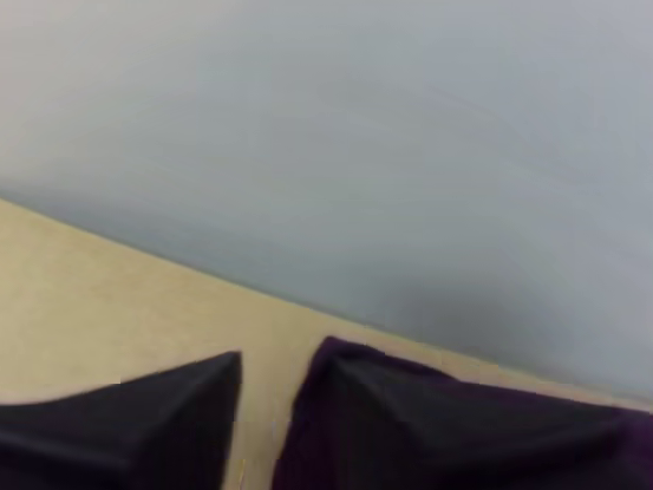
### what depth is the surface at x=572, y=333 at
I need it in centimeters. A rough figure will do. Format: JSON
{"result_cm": 24}

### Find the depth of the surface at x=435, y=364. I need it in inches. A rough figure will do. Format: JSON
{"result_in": 8}

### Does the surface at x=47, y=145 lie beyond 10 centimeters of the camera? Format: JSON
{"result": true}

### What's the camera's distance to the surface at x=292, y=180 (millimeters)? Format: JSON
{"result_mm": 194}

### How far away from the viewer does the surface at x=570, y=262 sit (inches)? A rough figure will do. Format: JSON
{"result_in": 8}

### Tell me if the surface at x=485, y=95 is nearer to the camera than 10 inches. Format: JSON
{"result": true}

